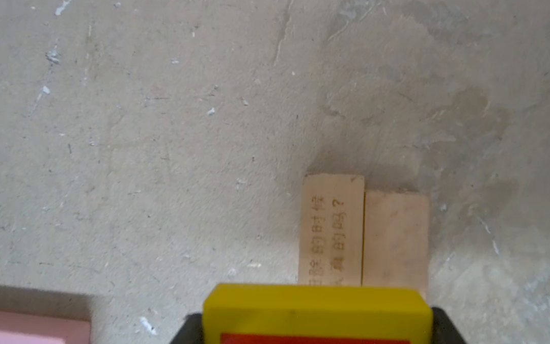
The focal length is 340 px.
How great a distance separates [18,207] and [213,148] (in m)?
0.094

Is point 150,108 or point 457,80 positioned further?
point 150,108

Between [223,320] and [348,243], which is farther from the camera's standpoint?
[348,243]

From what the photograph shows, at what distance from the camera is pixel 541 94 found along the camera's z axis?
0.434ft

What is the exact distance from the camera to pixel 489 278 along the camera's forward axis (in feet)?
0.456

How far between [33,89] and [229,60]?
0.093 metres

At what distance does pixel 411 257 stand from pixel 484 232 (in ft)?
0.120

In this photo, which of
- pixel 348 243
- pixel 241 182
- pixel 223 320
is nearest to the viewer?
pixel 223 320

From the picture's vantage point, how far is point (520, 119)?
134 millimetres

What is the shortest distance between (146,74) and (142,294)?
0.302ft

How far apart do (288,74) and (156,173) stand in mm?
72

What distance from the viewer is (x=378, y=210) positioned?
13.1 centimetres

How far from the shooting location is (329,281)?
135 mm

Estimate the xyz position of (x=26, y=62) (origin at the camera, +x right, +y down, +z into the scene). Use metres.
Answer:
(-0.114, -0.048, 0.168)

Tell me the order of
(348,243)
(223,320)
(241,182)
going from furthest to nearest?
1. (241,182)
2. (348,243)
3. (223,320)

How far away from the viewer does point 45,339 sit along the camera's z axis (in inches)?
6.08

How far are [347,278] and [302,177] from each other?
42mm

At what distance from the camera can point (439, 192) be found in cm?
14.1

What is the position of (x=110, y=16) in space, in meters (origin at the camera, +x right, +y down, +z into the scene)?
(-0.075, -0.068, 0.161)

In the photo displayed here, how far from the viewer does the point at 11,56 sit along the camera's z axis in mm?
170

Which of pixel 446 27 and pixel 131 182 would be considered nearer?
pixel 446 27

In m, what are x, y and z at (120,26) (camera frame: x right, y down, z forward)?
(-0.070, -0.063, 0.160)

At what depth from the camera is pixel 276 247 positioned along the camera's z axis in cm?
15.3
